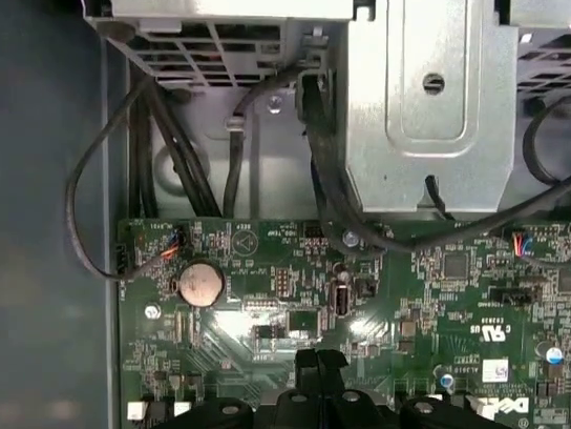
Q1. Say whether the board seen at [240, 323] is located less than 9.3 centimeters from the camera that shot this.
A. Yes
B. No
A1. B.

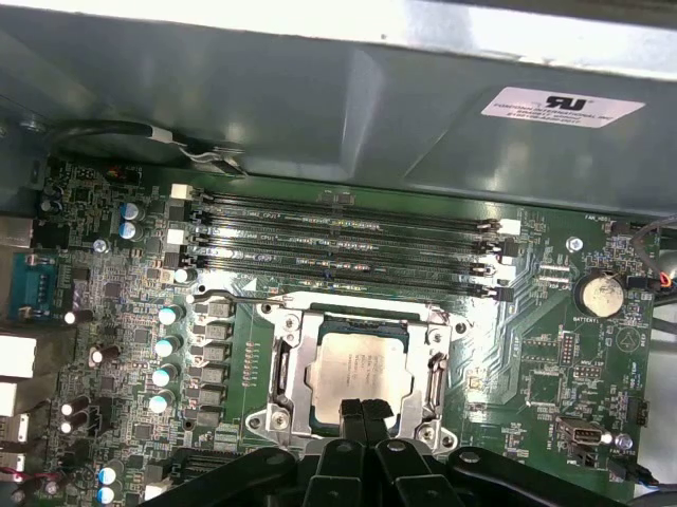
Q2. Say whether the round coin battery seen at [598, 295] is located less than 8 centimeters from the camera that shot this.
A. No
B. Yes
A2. A.

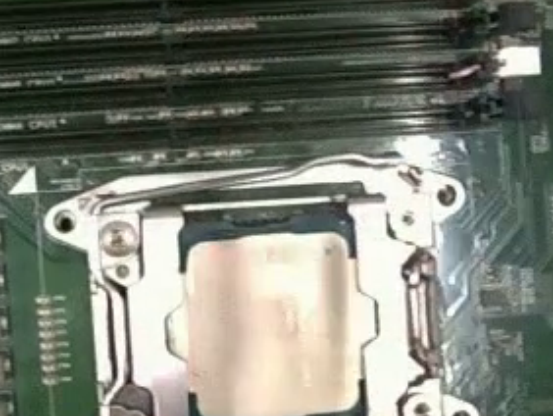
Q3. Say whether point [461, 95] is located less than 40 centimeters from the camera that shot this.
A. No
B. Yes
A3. B.

